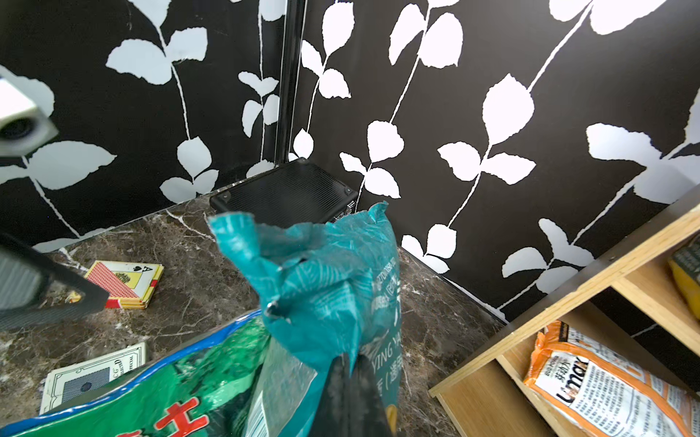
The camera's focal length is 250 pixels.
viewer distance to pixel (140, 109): 44.5cm
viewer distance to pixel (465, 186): 52.4cm
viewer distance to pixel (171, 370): 16.2cm
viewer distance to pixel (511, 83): 41.3cm
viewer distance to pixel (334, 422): 6.1cm
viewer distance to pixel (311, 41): 58.9cm
